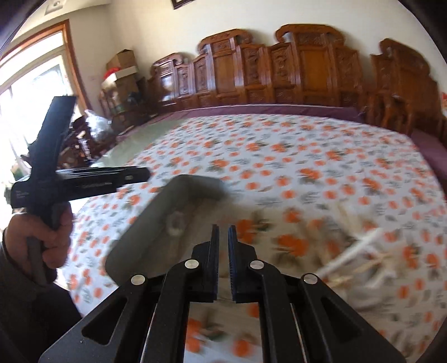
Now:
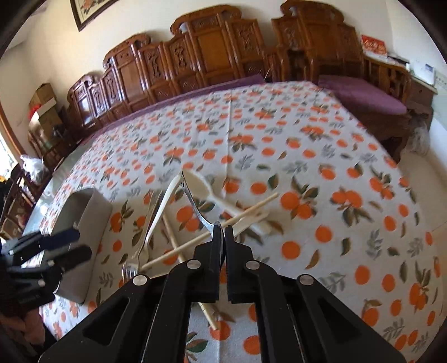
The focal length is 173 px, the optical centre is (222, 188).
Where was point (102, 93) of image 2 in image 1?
[191, 76]
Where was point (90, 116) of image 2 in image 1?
[172, 95]
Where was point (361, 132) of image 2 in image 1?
[444, 205]
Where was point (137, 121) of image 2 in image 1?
[242, 118]
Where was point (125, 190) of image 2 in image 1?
[253, 195]
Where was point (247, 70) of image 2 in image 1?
[342, 99]
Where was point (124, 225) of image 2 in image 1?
[257, 238]
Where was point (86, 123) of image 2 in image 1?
[165, 100]
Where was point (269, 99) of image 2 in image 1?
[381, 146]
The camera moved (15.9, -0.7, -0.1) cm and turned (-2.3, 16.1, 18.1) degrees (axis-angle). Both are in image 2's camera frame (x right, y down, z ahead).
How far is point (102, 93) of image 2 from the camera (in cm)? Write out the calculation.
Match in image 1: (191, 76)
Lens distortion: too large to triangulate
Estimated depth ≈ 112.8 cm
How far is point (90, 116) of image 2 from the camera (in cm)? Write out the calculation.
Match in image 1: (172, 95)
Lens distortion: too large to triangulate
Estimated depth ≈ 127.0 cm
